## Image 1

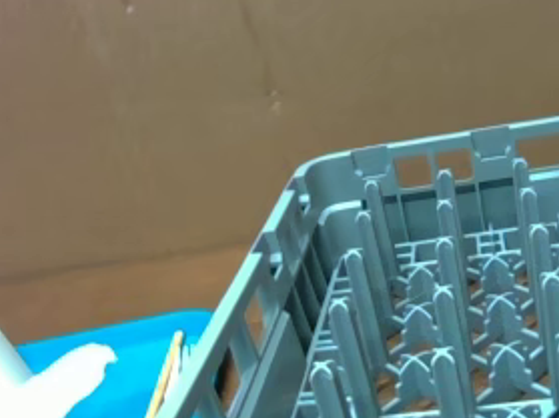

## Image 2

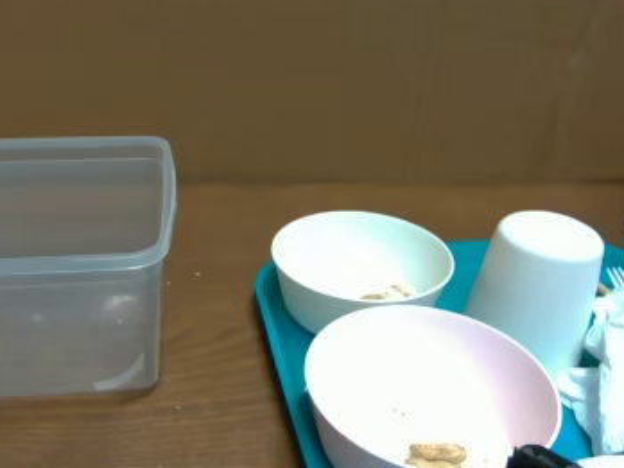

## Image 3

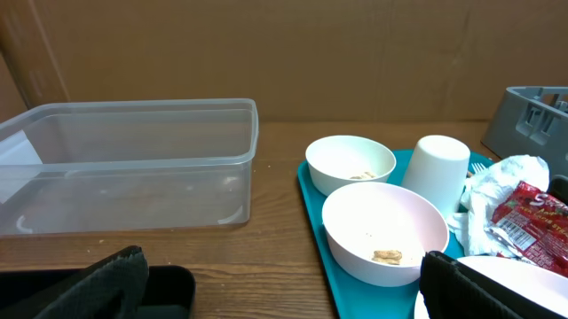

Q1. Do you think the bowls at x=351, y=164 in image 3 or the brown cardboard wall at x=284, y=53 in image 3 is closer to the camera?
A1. The bowls

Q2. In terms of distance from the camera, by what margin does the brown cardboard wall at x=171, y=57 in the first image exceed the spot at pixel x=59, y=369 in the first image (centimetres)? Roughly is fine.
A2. 23 centimeters

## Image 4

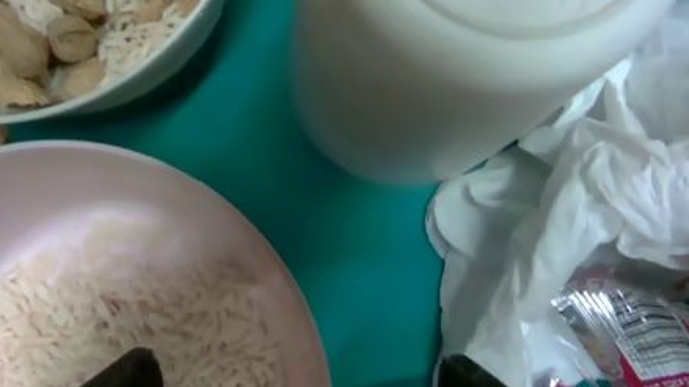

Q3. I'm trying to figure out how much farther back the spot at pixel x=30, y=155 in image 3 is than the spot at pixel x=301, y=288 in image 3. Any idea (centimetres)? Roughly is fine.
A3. 11 centimeters

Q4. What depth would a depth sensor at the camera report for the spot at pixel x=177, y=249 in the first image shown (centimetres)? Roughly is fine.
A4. 69 centimeters

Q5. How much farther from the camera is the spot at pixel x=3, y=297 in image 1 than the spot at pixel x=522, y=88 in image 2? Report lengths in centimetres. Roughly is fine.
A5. 10 centimeters

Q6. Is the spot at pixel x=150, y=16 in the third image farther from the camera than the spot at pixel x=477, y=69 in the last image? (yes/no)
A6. Yes

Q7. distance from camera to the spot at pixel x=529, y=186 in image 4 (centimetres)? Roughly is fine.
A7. 14 centimeters

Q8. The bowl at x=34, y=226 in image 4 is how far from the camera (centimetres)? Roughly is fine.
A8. 13 centimeters

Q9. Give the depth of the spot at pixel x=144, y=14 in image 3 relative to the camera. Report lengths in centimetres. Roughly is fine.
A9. 51 centimeters

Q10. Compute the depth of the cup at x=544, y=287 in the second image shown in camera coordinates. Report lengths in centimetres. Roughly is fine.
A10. 33 centimeters

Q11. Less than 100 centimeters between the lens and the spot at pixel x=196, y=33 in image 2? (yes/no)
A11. Yes

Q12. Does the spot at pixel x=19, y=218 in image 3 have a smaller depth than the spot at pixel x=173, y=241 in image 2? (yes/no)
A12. Yes

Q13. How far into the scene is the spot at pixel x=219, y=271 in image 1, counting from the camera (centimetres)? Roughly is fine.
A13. 63 centimeters

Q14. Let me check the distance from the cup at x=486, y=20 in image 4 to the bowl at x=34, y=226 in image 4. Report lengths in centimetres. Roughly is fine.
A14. 12 centimeters

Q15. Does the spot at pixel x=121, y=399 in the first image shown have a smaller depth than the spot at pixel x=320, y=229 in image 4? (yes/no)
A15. No

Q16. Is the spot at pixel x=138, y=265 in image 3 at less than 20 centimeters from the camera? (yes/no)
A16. Yes

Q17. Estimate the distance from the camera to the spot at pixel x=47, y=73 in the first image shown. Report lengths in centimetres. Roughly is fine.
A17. 65 centimeters

